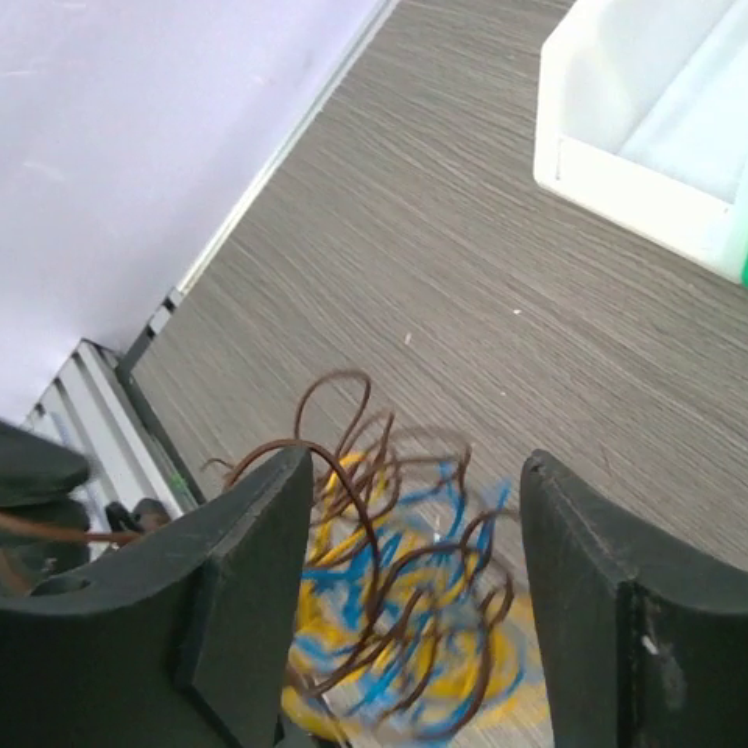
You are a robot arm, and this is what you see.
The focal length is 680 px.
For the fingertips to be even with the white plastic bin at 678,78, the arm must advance 26.2 centimeters.
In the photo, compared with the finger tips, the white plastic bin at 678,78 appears higher.
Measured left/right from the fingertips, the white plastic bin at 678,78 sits 13.6 centimeters to the right.
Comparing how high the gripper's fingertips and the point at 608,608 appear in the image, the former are higher.
